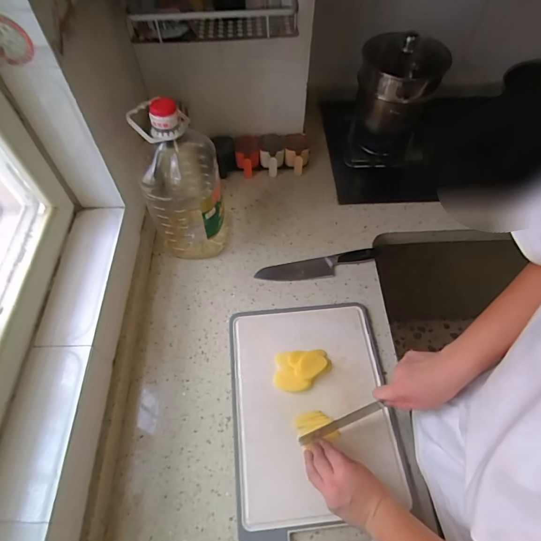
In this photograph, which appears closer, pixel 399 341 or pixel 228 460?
pixel 228 460

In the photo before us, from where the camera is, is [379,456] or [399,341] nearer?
[379,456]

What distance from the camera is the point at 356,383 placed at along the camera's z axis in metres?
0.686

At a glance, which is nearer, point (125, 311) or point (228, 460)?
point (228, 460)

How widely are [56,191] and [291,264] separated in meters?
0.490

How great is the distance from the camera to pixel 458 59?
1.066 m

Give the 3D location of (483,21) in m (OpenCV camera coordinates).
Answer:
(0.585, -0.685, 0.995)

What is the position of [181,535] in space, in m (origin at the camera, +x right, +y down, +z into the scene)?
(-0.139, 0.413, 0.564)

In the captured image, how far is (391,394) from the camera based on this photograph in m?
0.566

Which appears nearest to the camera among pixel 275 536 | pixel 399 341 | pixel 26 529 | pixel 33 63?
pixel 26 529

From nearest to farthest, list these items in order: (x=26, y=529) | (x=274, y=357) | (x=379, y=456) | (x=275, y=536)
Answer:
(x=26, y=529)
(x=275, y=536)
(x=379, y=456)
(x=274, y=357)

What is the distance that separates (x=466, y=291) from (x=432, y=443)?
1101 millimetres

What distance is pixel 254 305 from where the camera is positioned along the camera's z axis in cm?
78.0

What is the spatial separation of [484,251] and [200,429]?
3.931ft

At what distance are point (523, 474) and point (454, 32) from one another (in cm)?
114.0

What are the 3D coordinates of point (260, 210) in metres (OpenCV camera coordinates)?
(-0.026, -0.153, 0.925)

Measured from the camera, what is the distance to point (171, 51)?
68.0 cm

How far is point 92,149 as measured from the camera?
2.042 feet

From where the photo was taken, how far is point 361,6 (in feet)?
3.471

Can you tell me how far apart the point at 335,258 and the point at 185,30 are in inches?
20.97

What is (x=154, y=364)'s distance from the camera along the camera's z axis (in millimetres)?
708

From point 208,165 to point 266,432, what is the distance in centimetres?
54.9

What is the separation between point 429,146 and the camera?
3.165ft
